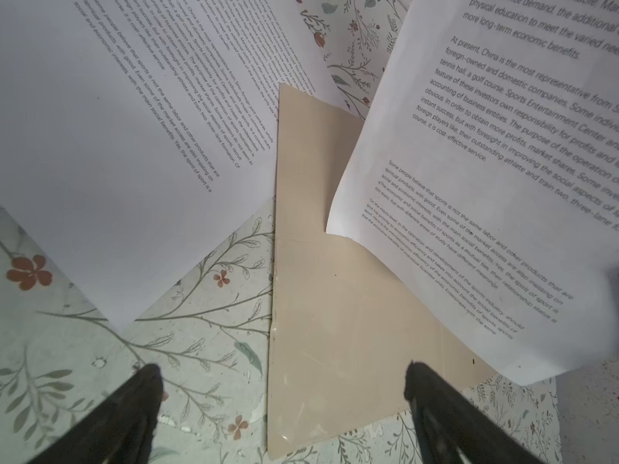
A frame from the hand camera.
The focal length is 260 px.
What depth would a depth sensor at the camera report for the spot at pixel 590,389? A rough figure will do.
61 centimetres

camera to the spot at pixel 342,268 longer than camera to the spot at pixel 23,274?
Yes

Give me the depth of the spot at pixel 378,311. A rough figure will do.
29 centimetres

